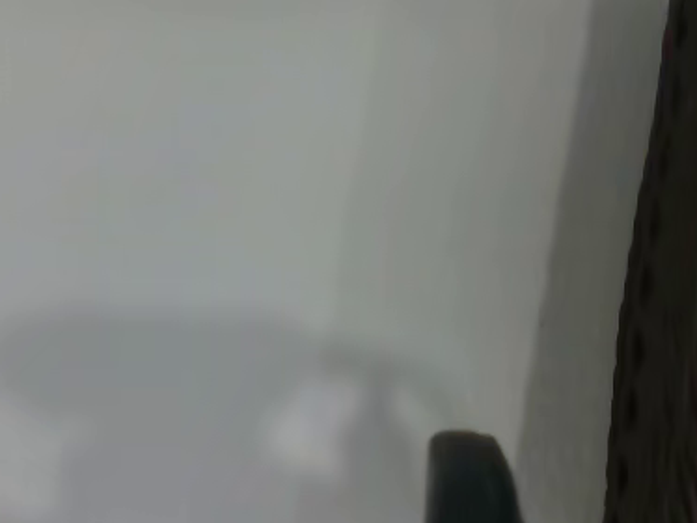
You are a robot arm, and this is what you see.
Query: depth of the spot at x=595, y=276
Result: Estimated at 39.8 cm.
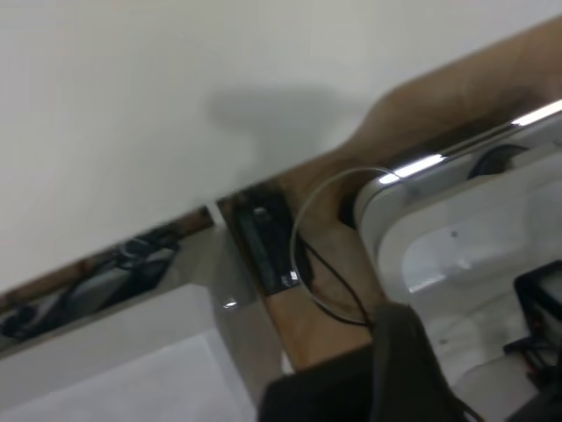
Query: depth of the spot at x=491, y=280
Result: Estimated at 45.7 cm.
